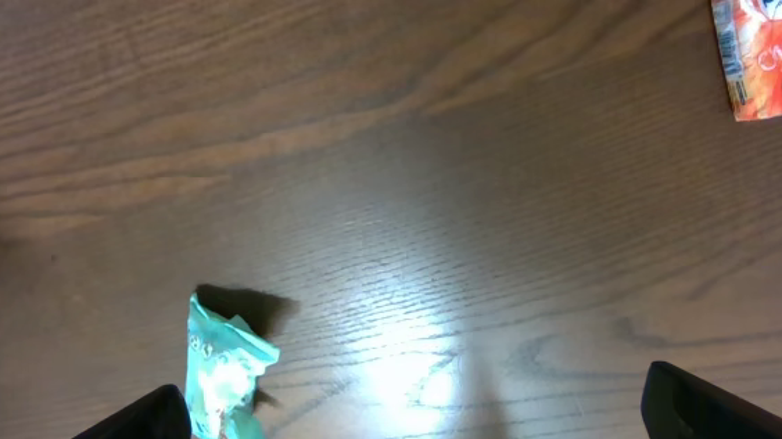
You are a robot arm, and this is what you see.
With y measured downward from the top of the image, whose center has the lower y number, the orange packet at [777, 71] or the teal packet at [232, 355]?
Answer: the orange packet
To avoid crossing, the arm entering from the image's left edge should take which object, the orange packet at [777, 71] or the teal packet at [232, 355]?
Answer: the teal packet
Cropping away the lower part of the picture bit by bit, which of the orange packet at [777, 71] or the teal packet at [232, 355] is the last to remain?
Answer: the orange packet
To extend this photo's scene beyond the orange packet at [777, 71], continuing away from the gripper, should I add canvas on the right or left edge?
Answer: right
Fill the blank with left or right so the sentence is correct for the camera view: 'The gripper is not to the ___ of the teal packet at [232, 355].'
Answer: left
